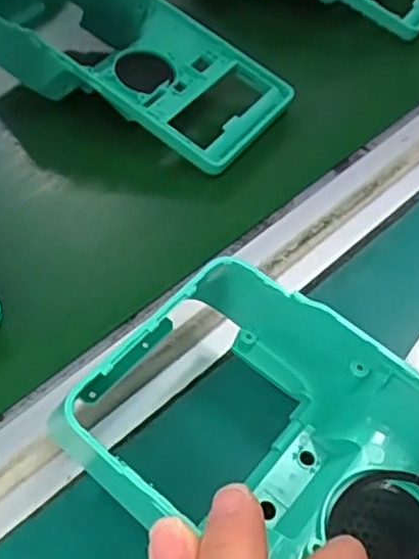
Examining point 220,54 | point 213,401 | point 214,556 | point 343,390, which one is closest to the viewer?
point 214,556

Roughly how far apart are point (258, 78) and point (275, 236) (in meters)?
0.116

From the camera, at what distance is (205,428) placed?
23.5 centimetres

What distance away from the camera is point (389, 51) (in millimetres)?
402

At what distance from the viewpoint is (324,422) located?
21.7 cm

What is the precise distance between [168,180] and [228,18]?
0.534 feet

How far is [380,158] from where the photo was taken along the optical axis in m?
0.329

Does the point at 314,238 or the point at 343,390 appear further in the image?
the point at 314,238

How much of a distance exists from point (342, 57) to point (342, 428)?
0.280 metres

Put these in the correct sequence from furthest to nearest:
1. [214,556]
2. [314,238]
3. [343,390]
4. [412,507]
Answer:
[314,238] > [343,390] > [412,507] > [214,556]

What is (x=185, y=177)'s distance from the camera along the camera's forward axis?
33.3 centimetres

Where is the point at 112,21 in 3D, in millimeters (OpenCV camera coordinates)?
(-62, -165, 404)

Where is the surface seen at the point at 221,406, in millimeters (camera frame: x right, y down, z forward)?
(4, 48, 240)

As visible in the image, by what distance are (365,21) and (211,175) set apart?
171mm

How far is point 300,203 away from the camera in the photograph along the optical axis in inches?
12.36

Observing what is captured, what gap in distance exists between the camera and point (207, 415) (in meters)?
0.238

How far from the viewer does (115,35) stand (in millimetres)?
410

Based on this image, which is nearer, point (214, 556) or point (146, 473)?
point (214, 556)

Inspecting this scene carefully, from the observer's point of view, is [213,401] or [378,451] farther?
[213,401]

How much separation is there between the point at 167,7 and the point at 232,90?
61 mm

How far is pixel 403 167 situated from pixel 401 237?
5.0 centimetres

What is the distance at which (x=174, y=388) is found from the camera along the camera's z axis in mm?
245

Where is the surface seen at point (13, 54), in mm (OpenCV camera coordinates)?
(-111, -128, 358)
